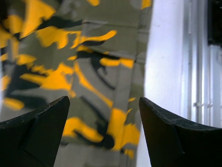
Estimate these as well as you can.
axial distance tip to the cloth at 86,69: 8.8 cm
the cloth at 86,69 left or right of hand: Left
